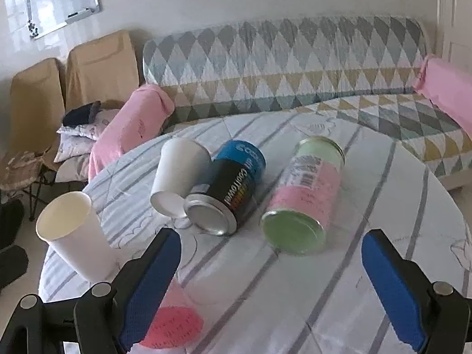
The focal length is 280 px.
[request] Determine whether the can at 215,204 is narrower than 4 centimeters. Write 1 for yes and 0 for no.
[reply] 0
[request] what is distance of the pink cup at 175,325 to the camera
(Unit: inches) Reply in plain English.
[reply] Along the camera's viewing axis, the pink cup at 175,325 is 7.4 inches out.
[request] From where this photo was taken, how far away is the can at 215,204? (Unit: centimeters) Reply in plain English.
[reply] From where the picture was taken, the can at 215,204 is about 27.2 centimeters away.
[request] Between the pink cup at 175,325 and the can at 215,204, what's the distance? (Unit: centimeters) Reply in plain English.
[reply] The pink cup at 175,325 and the can at 215,204 are 12.5 centimeters apart.
